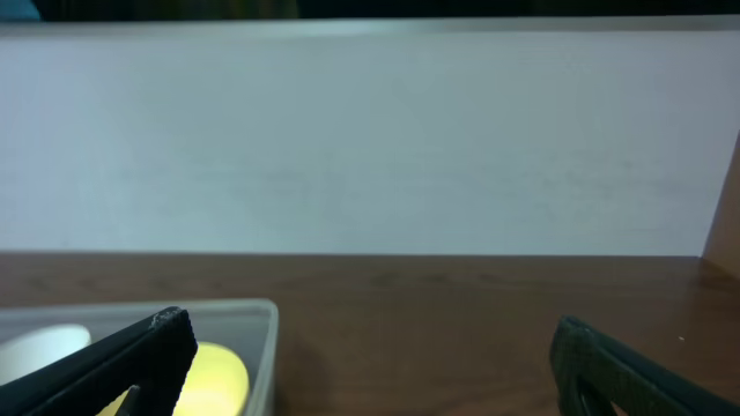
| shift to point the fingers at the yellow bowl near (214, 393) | 13 cm to the left and 21 cm down |
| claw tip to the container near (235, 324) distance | 27 cm |
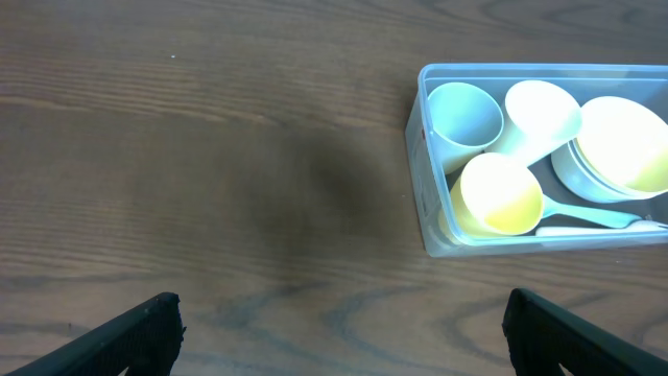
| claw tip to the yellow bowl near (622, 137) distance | 44 cm |
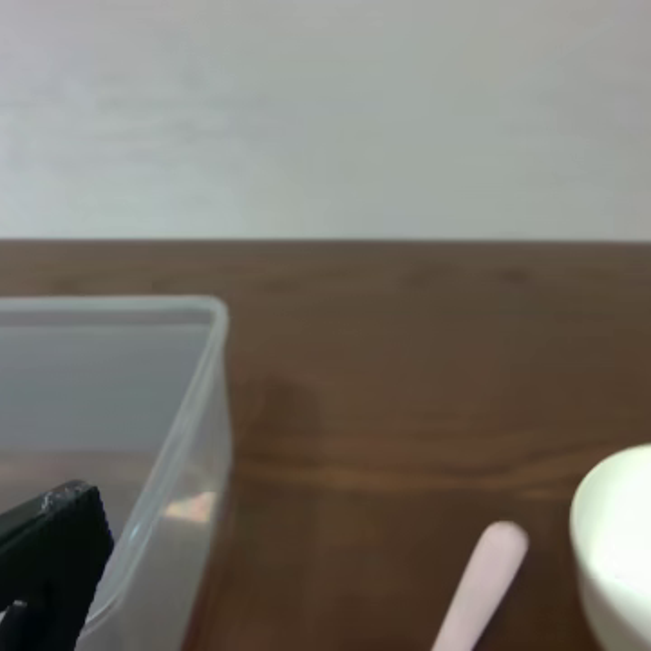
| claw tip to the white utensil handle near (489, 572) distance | 20 cm |
